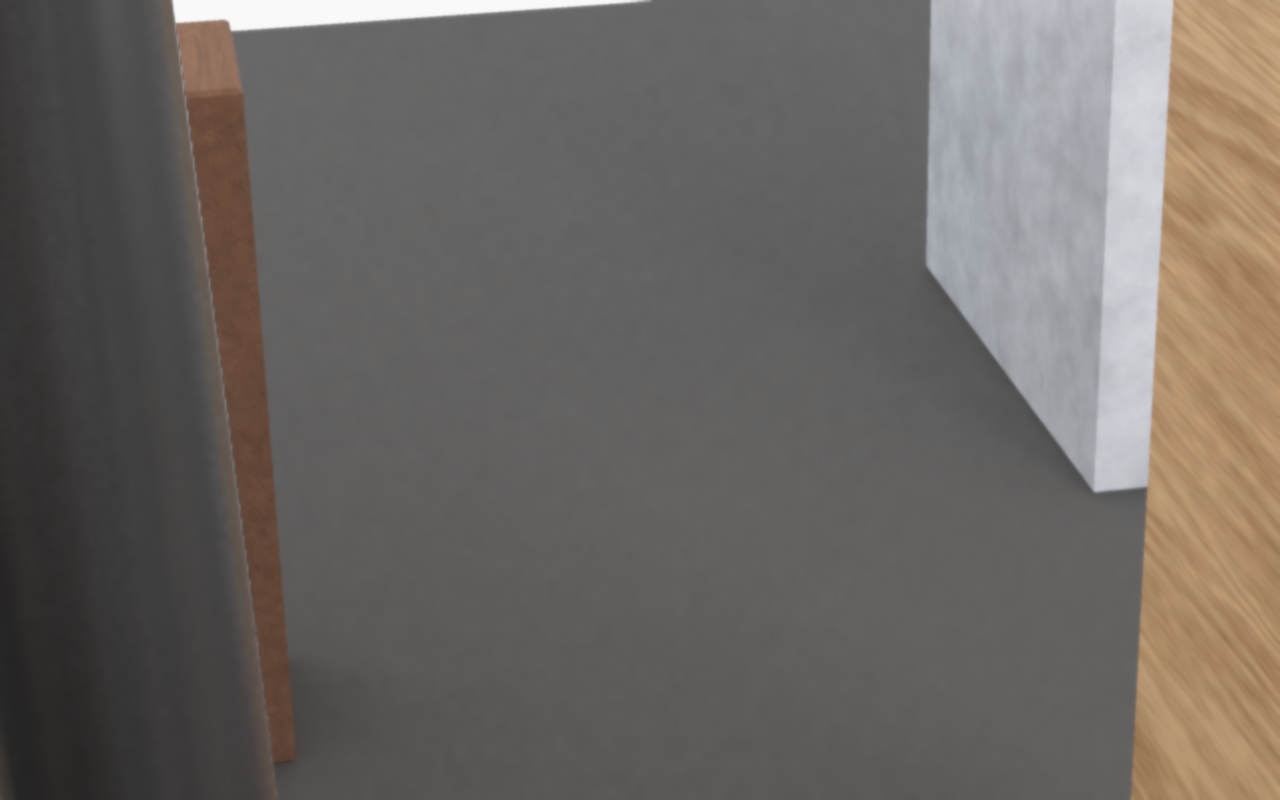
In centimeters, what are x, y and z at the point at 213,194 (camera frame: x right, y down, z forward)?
(-33.9, -16.3, 235.9)

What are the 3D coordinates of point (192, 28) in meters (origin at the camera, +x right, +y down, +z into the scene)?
(-0.374, -0.311, 2.482)

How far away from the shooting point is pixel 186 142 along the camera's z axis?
1.567 feet

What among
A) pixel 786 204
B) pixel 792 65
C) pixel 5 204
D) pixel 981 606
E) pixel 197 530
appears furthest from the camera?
pixel 792 65

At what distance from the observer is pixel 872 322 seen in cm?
346.2

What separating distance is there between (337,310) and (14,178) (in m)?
3.086

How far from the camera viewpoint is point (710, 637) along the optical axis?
9.089ft

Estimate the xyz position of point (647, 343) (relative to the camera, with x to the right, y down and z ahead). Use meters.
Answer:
(0.009, -0.065, 3.419)

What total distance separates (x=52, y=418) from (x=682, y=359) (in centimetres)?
290.5

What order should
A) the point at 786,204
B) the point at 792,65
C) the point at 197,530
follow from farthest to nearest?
the point at 792,65
the point at 786,204
the point at 197,530

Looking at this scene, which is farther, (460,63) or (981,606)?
(460,63)

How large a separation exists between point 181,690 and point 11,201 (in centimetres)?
8.9

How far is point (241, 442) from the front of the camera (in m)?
2.448

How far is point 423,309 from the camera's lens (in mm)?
3529

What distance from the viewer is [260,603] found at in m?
2.510

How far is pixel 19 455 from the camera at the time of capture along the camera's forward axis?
0.476 m

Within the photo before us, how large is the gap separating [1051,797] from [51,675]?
6.818ft

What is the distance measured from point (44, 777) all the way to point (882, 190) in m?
3.413

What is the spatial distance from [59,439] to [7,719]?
0.056 m

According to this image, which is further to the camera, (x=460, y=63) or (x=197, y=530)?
(x=460, y=63)

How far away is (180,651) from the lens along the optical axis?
49.4 cm

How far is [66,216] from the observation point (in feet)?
1.515
